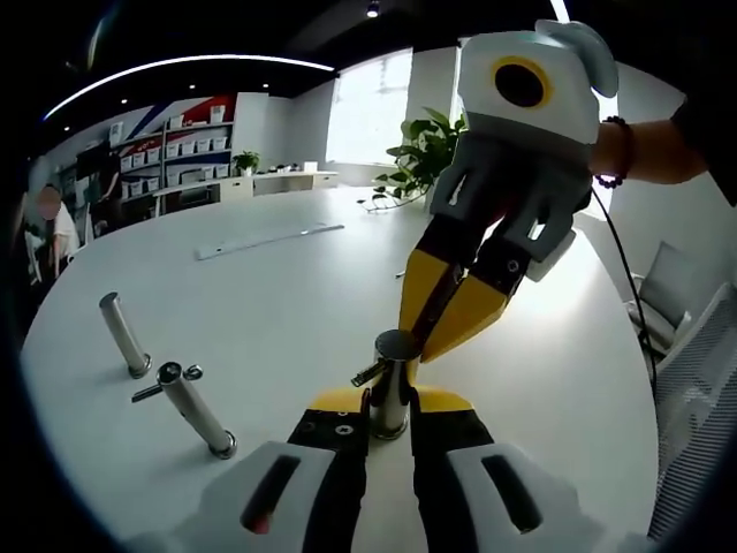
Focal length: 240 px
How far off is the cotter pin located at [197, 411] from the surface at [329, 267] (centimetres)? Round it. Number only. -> 25
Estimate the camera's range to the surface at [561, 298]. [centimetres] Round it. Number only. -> 29
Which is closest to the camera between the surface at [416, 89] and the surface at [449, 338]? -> surface at [449, 338]
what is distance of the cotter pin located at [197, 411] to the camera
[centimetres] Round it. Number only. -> 7
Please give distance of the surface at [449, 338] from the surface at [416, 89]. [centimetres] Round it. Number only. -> 324
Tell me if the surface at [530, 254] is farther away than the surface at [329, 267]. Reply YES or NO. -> NO
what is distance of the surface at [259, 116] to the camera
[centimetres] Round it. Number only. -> 388
